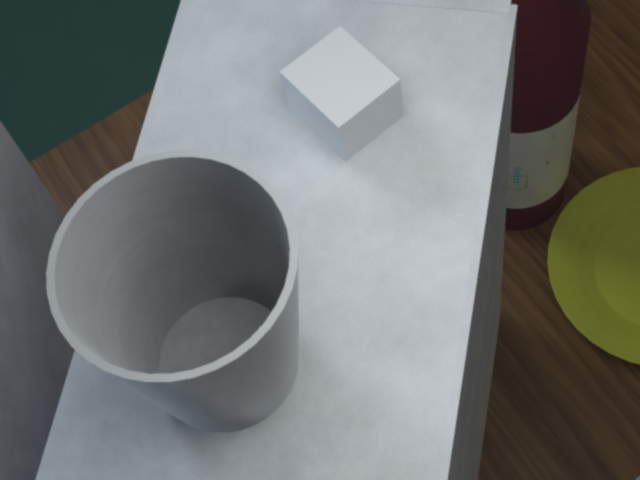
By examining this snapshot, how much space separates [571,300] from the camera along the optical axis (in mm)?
905

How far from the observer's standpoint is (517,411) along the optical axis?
2.907 ft

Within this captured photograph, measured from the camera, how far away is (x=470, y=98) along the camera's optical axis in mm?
543

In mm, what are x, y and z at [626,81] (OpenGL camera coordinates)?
(272, 141, -1008)

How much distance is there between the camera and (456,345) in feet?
1.600

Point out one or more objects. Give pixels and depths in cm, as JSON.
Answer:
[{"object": "cup", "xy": [183, 286], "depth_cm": 49.2}]

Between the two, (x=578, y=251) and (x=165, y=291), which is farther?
(x=578, y=251)

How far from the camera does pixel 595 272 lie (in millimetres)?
926

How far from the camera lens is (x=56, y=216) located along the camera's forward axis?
80.3 cm

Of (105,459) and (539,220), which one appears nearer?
(105,459)

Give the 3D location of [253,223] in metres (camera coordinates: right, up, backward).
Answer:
(-0.026, 0.006, -0.446)

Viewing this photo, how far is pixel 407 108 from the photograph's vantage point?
0.544 meters

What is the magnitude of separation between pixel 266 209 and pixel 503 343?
1.718 feet

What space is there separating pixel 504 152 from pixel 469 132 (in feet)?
0.309

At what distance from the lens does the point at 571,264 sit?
0.922 m

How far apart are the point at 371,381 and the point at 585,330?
44.5 cm

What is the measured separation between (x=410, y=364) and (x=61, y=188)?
615 millimetres

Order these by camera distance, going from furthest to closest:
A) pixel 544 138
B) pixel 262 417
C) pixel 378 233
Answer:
pixel 544 138 → pixel 378 233 → pixel 262 417
